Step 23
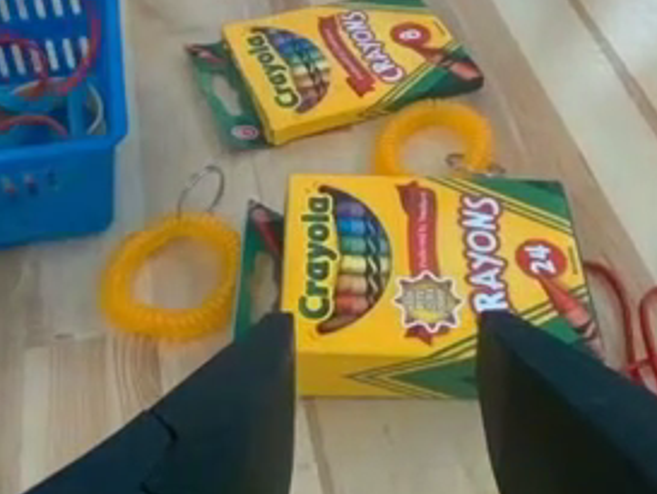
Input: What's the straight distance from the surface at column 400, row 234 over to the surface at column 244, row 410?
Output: Around 185 millimeters.
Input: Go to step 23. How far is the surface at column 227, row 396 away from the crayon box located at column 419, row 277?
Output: Around 173 millimeters.
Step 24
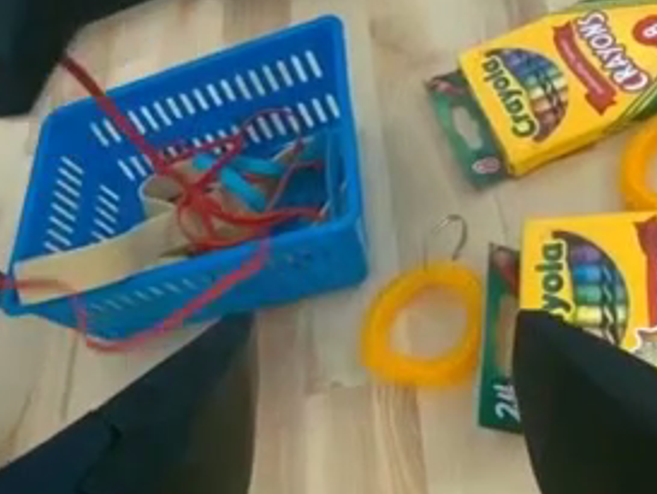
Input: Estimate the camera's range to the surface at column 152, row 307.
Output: Around 313 millimeters.
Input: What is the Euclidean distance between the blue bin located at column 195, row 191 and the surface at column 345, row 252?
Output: Around 78 millimeters.
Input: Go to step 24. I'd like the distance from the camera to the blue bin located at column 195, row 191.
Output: Around 331 millimeters.
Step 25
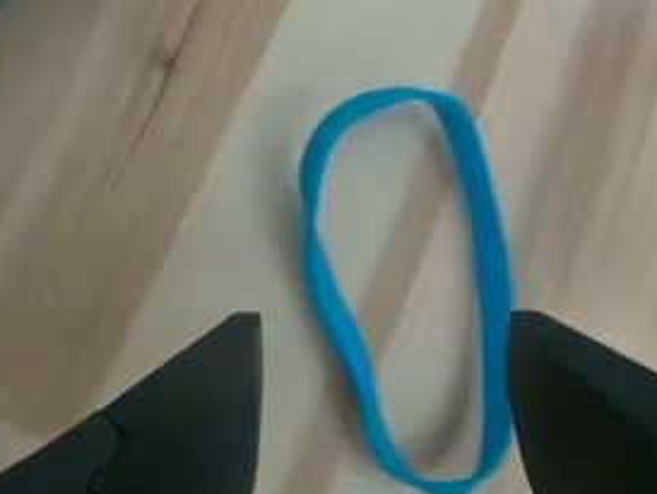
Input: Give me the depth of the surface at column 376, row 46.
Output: Around 142 millimeters.
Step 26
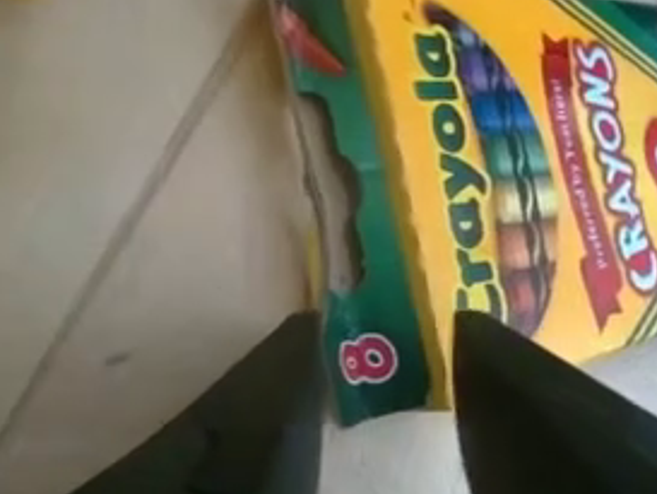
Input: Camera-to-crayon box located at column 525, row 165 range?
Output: Around 140 millimeters.
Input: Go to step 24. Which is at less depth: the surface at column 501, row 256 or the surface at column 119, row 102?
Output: The surface at column 501, row 256.
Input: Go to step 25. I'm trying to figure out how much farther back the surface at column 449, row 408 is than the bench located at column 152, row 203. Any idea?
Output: Around 25 millimeters.
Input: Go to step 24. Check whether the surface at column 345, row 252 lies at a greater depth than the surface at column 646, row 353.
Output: Yes.
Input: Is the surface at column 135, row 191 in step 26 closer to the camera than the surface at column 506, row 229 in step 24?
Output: Yes.
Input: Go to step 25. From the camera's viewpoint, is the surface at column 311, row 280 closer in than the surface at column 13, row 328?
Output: No.
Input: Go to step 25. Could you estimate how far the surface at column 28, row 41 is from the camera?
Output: Around 113 millimeters.
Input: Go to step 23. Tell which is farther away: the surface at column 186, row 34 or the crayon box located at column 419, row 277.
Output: The surface at column 186, row 34.
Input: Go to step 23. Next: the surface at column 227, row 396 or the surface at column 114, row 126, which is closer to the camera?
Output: The surface at column 227, row 396.
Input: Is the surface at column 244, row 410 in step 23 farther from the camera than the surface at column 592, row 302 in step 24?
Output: No.
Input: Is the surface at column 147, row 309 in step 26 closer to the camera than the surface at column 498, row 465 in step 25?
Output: Yes.
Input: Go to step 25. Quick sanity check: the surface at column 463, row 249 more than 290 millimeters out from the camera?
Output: No.
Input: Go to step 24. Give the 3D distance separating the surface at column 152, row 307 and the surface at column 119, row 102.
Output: Around 106 millimeters.
